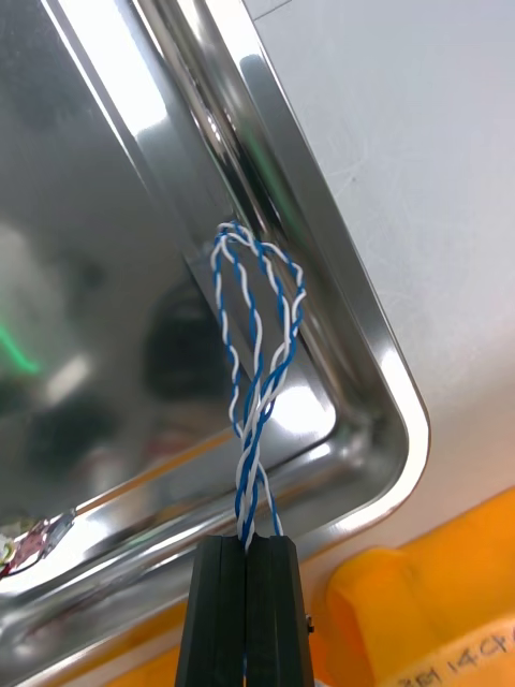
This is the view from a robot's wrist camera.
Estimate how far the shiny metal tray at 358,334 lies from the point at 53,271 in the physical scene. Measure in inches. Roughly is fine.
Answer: ~5in
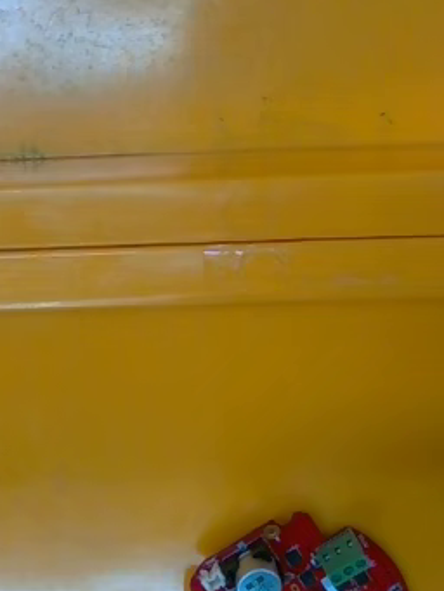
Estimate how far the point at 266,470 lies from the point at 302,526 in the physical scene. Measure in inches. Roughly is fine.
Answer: ~1in
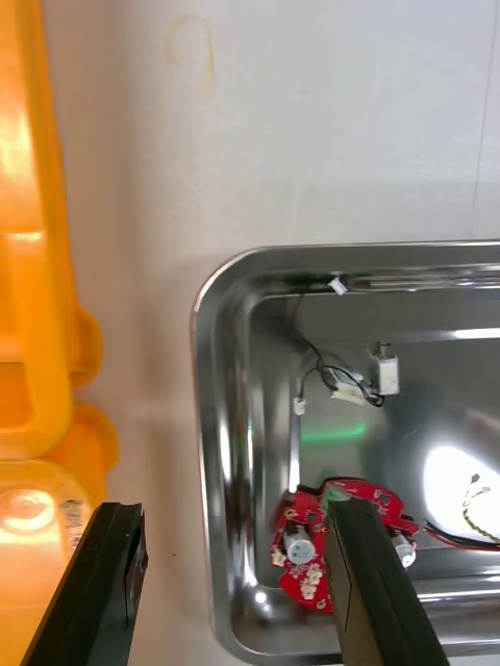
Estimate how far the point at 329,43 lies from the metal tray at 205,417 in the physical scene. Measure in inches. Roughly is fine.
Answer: ~7in
